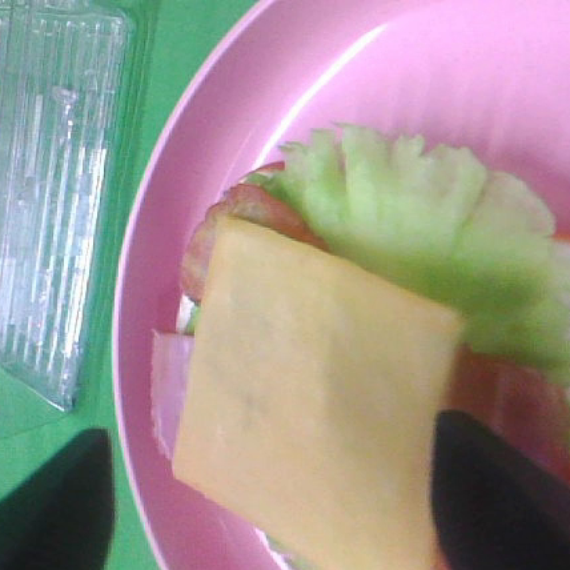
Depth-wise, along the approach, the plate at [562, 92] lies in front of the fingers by 56mm.
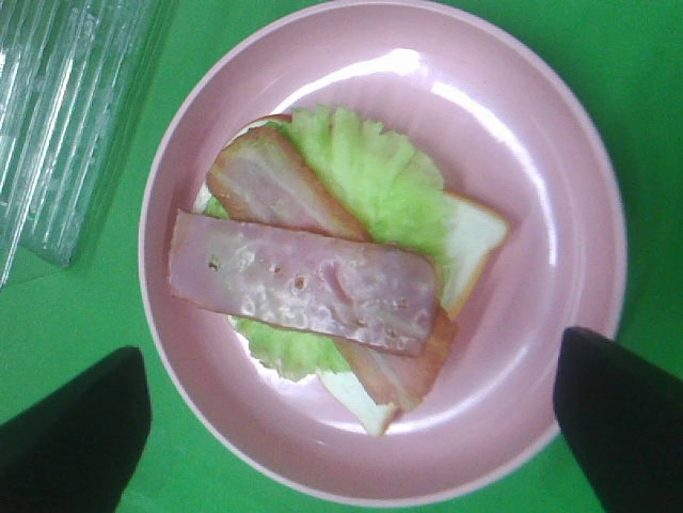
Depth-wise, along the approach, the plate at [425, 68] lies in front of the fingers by 140mm.
